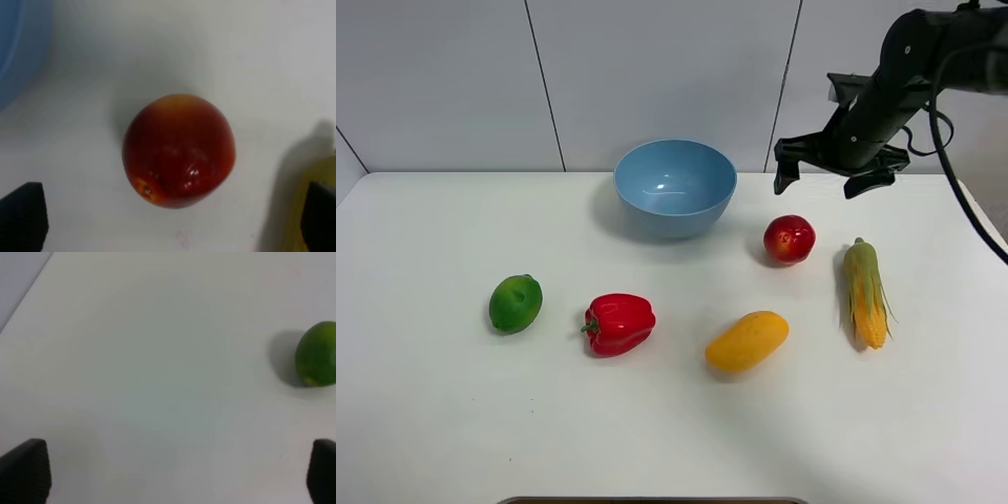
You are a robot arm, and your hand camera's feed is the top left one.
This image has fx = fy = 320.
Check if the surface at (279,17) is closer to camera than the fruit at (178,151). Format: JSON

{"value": false}

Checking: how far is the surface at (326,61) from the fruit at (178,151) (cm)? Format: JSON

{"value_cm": 14.0}

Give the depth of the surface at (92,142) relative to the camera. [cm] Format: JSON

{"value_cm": 26.1}

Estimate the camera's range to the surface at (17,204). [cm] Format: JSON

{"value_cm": 9.8}

